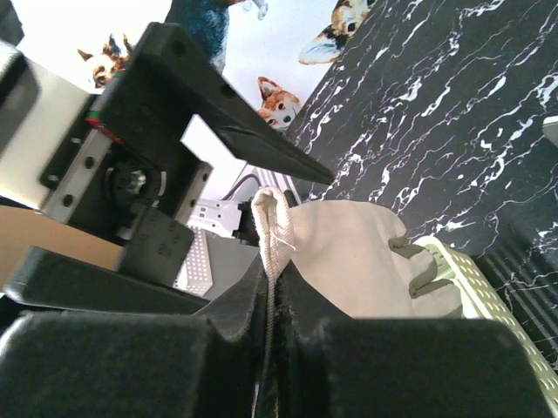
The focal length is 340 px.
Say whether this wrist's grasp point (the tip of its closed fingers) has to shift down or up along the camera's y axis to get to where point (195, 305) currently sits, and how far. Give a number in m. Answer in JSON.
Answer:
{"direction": "down", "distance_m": 0.027}

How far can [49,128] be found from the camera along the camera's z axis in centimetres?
14.7

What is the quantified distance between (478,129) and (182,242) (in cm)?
40.9

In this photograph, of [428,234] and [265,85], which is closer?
[428,234]

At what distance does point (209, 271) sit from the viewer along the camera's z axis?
38.27 inches

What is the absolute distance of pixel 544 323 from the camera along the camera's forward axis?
1.119 feet

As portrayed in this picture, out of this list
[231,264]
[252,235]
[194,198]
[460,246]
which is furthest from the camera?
[231,264]

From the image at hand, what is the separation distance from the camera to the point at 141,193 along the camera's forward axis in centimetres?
19.6

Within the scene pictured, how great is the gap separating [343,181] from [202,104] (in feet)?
1.539

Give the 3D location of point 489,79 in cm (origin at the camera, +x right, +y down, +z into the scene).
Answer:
(27.3, -17.3, 44.0)

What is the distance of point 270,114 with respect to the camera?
2.805 ft

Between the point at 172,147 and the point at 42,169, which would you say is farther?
the point at 172,147

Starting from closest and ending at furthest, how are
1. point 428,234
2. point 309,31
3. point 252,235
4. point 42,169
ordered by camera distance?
point 42,169 < point 428,234 < point 252,235 < point 309,31

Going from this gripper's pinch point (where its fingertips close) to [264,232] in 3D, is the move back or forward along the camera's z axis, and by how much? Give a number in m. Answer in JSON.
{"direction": "back", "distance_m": 0.033}

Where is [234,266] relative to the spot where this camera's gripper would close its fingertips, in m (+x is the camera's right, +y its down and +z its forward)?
(-0.116, 0.122, 0.743)

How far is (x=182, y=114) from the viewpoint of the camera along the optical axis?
0.193 metres

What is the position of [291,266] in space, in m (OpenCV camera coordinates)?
(0.004, 0.019, 0.120)

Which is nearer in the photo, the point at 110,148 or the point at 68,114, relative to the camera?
the point at 68,114

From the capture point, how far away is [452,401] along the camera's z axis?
0.029 meters

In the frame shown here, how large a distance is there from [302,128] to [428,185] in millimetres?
357

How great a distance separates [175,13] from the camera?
63.6 cm

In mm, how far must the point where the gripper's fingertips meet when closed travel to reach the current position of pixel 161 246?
85

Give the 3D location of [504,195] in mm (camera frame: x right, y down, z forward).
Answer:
(263, -20, 397)

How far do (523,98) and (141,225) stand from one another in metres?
0.448

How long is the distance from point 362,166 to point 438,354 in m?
0.584

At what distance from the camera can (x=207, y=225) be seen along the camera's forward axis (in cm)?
57.8

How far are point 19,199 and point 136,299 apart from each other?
0.066 m
